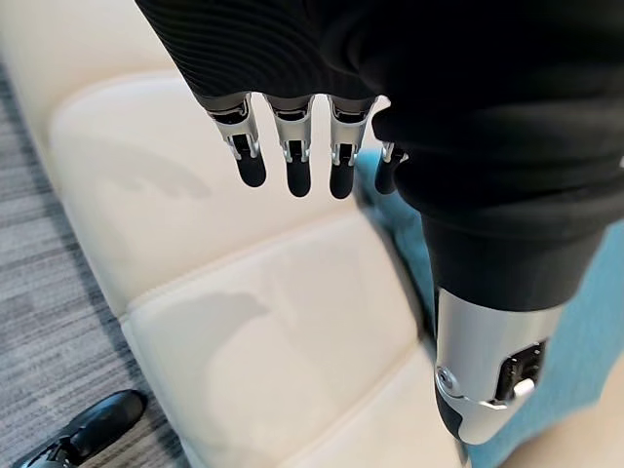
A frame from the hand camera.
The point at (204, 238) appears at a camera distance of 27.1 centimeters.
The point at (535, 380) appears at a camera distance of 6.9 centimeters.
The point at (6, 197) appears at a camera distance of 51.9 centimeters.
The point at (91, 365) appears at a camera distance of 52.0 centimeters.
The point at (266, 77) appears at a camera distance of 7.9 centimeters.
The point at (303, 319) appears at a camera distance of 29.4 centimeters.
